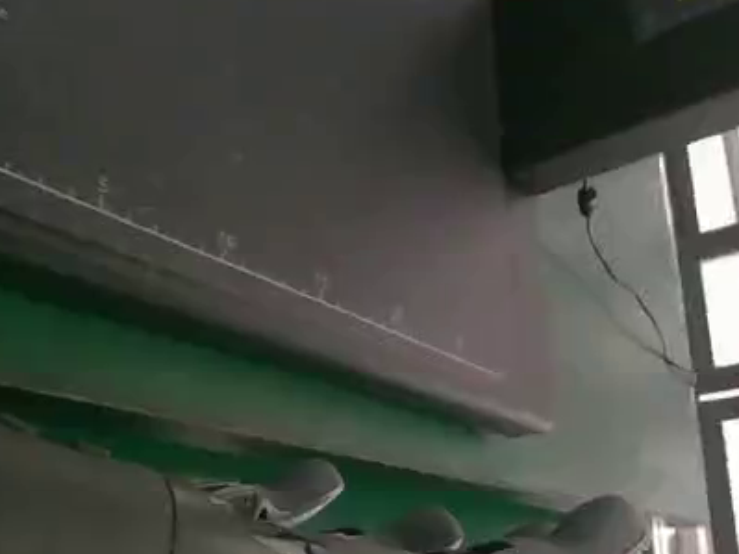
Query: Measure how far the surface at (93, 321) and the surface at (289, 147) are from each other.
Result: 4.3 in.
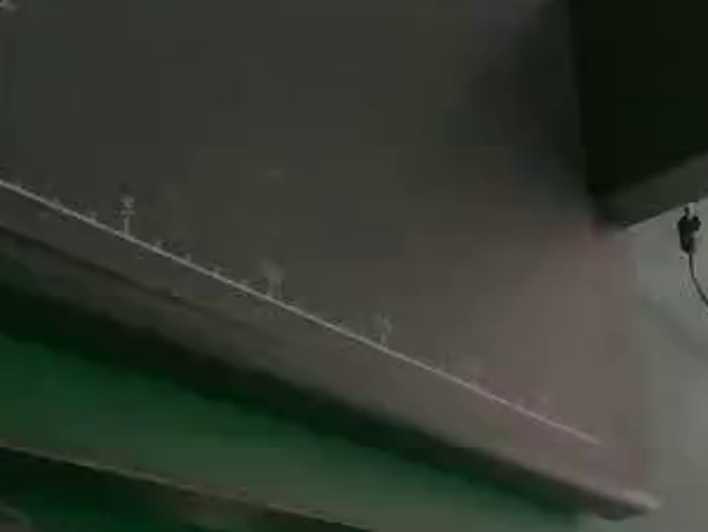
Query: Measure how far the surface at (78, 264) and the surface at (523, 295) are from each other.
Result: 8.7 in.
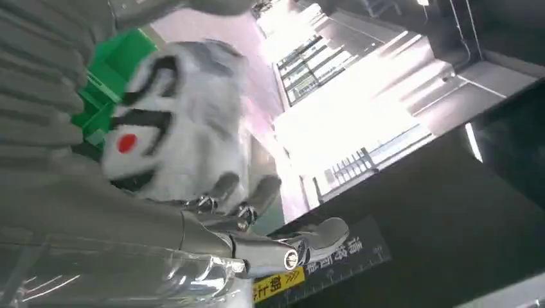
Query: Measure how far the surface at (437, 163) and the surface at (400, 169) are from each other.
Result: 1.3 in.
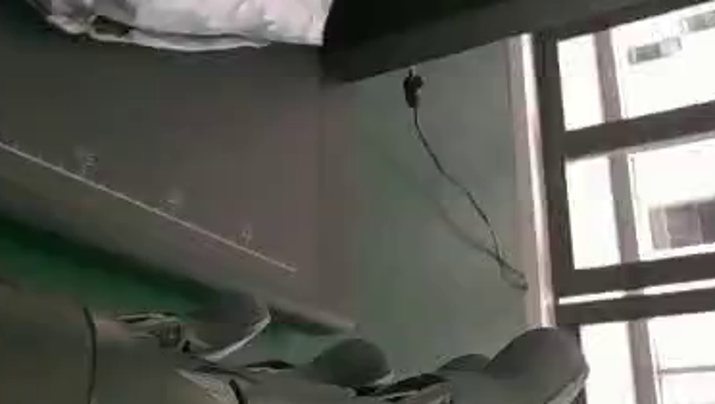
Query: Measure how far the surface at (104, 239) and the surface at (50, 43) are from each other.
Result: 3.1 in.
